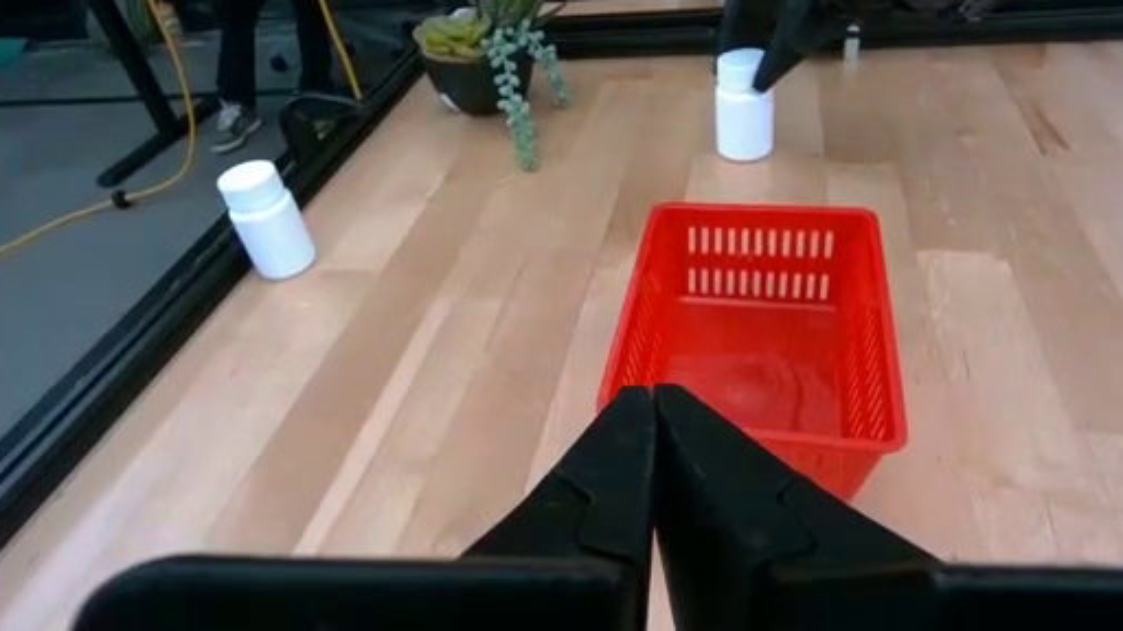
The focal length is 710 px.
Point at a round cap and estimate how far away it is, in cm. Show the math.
Position in the image: (251, 182)
Endpoints: (224, 199), (277, 173)
Size in the image = √((277 − 224)² + (199 − 173)²) = 59 px
Real size ≈ 3.6 cm
Depth = focal length × real size / size in the image = 710 × 3.6 / 59 = 43.3 cm
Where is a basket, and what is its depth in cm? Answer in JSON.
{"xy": [757, 307], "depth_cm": 40.0}
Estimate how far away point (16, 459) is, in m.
0.354
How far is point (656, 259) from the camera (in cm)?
38.4
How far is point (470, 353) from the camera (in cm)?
40.0
